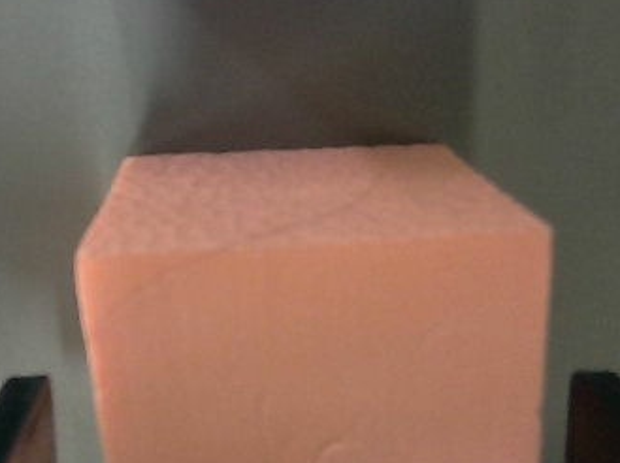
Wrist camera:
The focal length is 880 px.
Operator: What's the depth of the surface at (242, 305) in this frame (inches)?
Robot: 4.2in.
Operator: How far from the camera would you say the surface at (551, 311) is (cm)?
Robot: 17.7cm.
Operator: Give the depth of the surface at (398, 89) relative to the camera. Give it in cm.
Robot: 16.1cm.
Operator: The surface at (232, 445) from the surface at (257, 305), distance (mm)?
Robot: 19mm.
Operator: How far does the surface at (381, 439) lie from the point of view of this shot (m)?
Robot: 0.114m.
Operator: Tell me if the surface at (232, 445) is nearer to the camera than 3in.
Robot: No.
